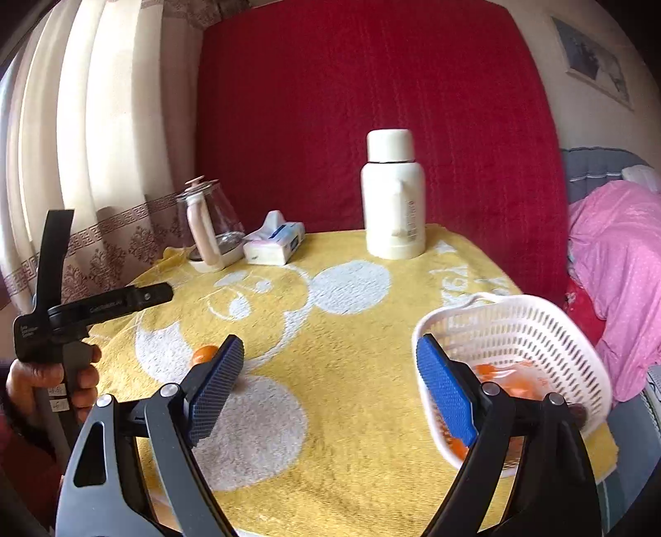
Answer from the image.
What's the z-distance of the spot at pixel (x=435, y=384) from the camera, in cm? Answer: 8.8cm.
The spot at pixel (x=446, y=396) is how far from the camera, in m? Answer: 0.078m.
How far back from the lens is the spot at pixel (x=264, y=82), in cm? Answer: 89.4cm.
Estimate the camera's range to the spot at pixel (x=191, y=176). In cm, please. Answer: 103.7cm.
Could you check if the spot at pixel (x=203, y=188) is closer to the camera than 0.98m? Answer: Yes.
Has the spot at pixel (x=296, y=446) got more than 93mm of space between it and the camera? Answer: Yes.
